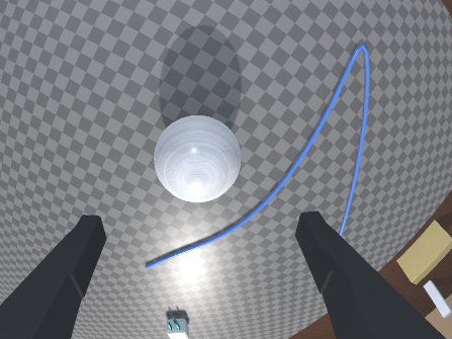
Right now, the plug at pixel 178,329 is 31.8 cm from the gripper tips.
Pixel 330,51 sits 18.6 cm from the gripper's fingertips.
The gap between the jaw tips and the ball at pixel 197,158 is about 5.9 cm.
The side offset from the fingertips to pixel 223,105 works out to 2.1 cm to the right.
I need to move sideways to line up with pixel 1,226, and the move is 28.0 cm to the left.
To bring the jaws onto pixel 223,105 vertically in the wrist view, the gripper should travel 2.9 cm up.
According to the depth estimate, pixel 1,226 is 27.3 cm from the camera.
